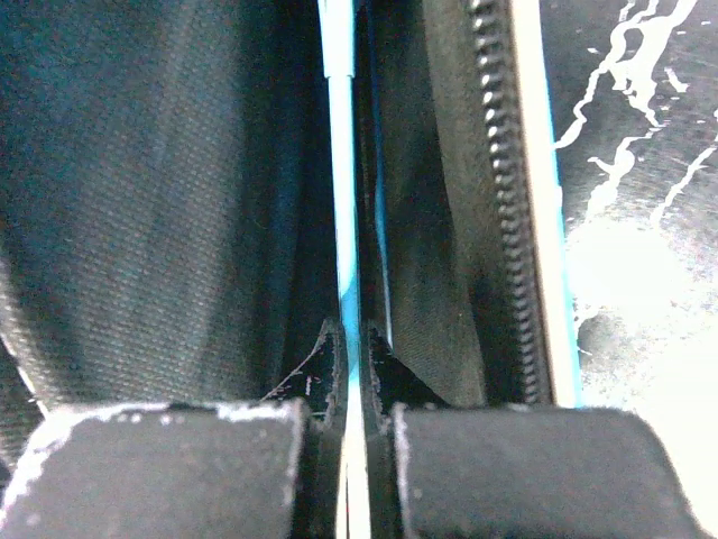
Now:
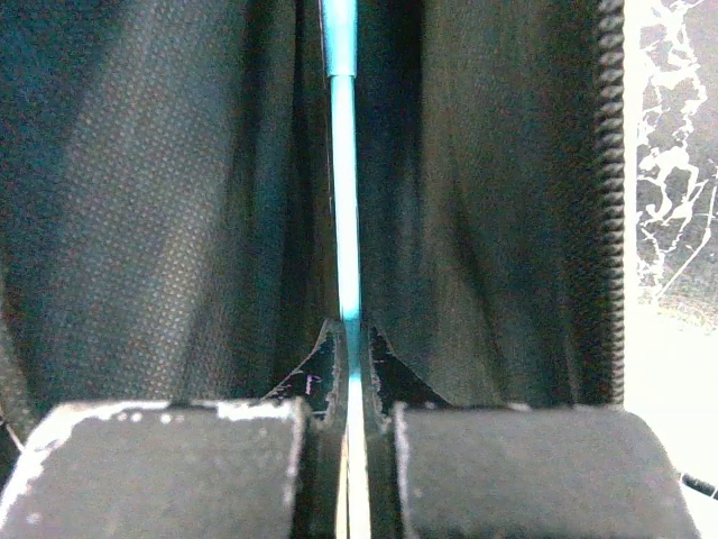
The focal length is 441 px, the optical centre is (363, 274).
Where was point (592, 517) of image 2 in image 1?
on the gripper
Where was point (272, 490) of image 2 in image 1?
on the gripper
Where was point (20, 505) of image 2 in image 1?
on the gripper
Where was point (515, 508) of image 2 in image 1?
on the gripper
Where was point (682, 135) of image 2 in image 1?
out of view
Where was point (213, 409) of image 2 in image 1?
on the gripper
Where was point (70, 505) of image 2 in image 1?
on the gripper
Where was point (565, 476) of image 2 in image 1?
on the gripper
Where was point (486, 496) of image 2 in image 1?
on the gripper
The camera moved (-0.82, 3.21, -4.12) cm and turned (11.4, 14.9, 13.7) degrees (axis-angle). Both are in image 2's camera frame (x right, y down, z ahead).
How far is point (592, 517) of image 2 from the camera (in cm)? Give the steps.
In image 1: it moves with the camera, so can't triangulate
Depth ≈ 2.9 cm
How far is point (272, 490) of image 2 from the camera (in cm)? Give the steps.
In image 1: it moves with the camera, so can't triangulate
Depth ≈ 3.2 cm
